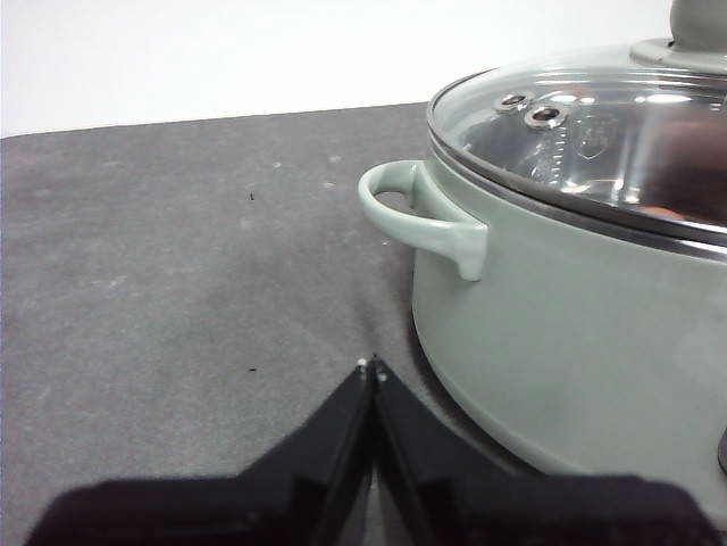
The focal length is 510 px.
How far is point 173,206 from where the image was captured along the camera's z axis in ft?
1.629

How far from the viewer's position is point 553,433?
208 mm

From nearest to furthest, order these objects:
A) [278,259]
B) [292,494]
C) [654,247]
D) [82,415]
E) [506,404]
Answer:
[292,494] → [654,247] → [506,404] → [82,415] → [278,259]

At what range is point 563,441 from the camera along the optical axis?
0.206 metres

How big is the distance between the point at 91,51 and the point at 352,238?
48.1 cm

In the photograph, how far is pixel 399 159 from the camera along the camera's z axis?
23.09 inches

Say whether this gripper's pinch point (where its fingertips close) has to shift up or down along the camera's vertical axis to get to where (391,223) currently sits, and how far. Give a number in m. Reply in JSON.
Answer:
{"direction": "up", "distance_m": 0.047}

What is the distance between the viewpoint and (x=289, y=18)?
2.282 ft

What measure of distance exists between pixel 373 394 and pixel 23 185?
0.582 meters

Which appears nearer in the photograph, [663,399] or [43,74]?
[663,399]

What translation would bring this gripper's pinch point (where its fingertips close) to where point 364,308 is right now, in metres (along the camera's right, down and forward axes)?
(-0.006, -0.003, 0.222)

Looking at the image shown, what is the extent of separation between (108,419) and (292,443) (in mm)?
231

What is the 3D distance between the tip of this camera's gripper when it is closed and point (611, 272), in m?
0.089

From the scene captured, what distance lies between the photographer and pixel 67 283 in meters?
0.386

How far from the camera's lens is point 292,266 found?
40.2 centimetres

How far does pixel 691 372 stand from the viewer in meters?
0.167

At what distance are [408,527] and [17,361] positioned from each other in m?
0.323

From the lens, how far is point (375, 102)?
784 millimetres

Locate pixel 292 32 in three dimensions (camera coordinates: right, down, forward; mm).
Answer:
(-108, -328, 706)

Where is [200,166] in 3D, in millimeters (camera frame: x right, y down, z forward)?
(-193, -120, 581)

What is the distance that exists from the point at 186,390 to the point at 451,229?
0.606 feet

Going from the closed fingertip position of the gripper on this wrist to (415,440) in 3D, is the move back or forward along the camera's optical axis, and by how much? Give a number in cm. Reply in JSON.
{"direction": "back", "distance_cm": 4.3}

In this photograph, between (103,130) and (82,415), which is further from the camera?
(103,130)

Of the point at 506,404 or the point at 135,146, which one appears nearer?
the point at 506,404

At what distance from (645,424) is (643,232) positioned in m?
0.072

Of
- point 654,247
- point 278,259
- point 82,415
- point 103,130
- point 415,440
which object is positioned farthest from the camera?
point 103,130

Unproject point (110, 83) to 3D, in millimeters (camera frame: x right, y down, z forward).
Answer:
(-346, -251, 686)
